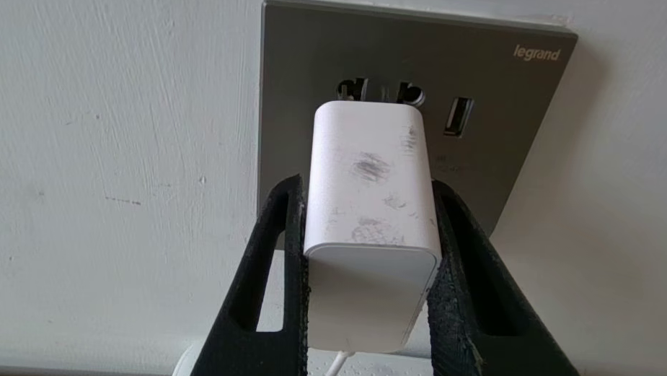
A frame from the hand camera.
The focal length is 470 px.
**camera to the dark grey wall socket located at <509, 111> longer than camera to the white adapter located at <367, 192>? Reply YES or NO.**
YES

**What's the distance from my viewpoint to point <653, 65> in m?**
0.141

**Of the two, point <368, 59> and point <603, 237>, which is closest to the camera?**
point <368, 59>

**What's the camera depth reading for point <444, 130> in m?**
0.144

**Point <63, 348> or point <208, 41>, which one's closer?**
point <208, 41>

